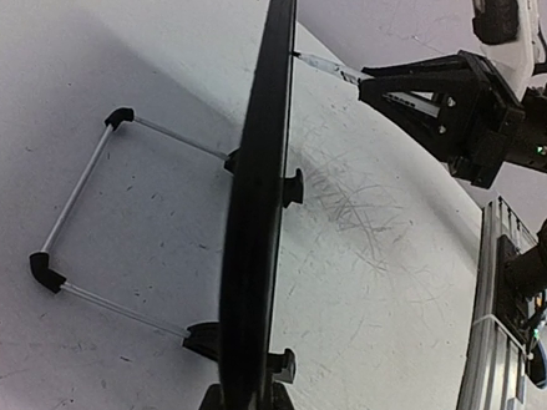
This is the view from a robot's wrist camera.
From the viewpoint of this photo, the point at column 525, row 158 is 10.3 inches away.
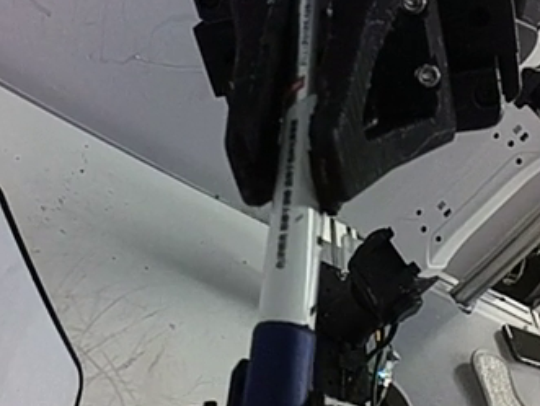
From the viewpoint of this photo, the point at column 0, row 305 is 11.6 inches away.
